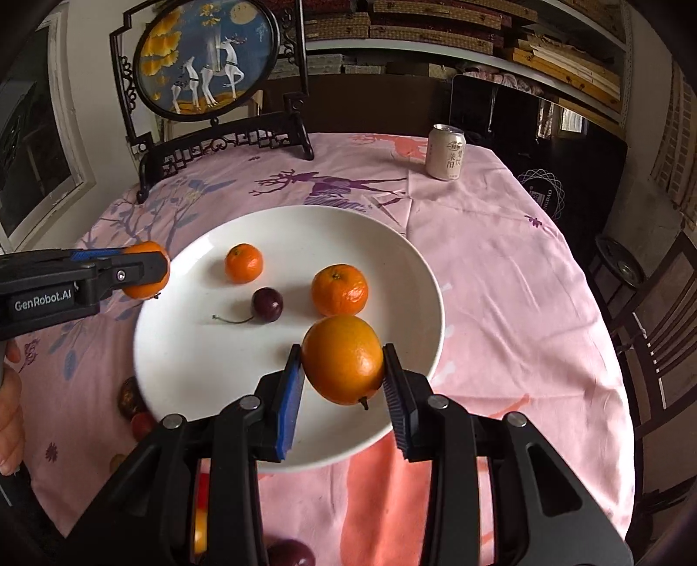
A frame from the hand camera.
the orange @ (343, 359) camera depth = 102 mm
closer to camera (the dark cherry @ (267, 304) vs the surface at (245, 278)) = the dark cherry @ (267, 304)
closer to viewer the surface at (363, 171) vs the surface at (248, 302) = the surface at (248, 302)
